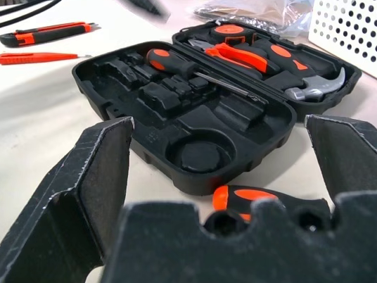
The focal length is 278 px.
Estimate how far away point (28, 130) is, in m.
0.308
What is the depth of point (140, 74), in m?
0.346
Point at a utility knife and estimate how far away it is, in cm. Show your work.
Position in the image: (41, 34)
Edge pixels: (0, 41), (98, 26)
Size in pixels = √((98 - 0)² + (41 - 26)²) = 99 px
Actual size ≈ 17.0 cm
Depth = focal length · actual size / size in pixels = 278 · 17.0 / 99 = 47.7 cm
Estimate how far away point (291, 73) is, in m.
0.347
